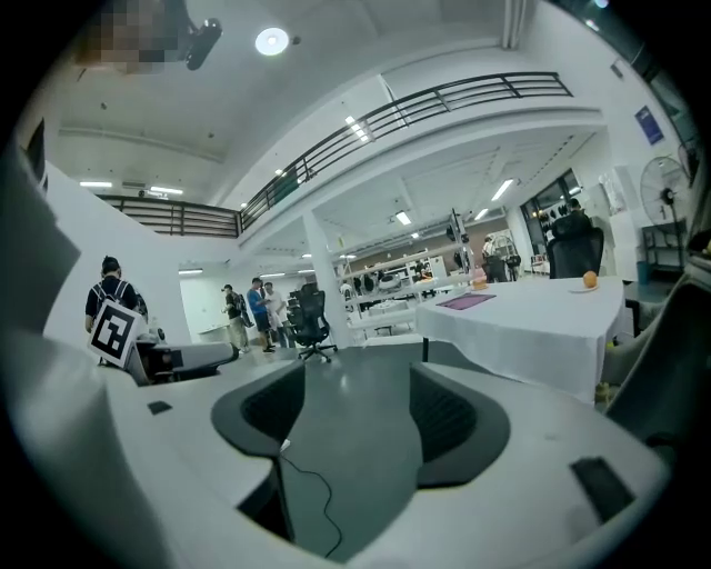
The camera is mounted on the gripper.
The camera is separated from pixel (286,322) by 3.58 meters.
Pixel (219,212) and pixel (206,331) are 3.15 meters apart.
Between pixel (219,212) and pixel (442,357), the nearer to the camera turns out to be pixel (442,357).
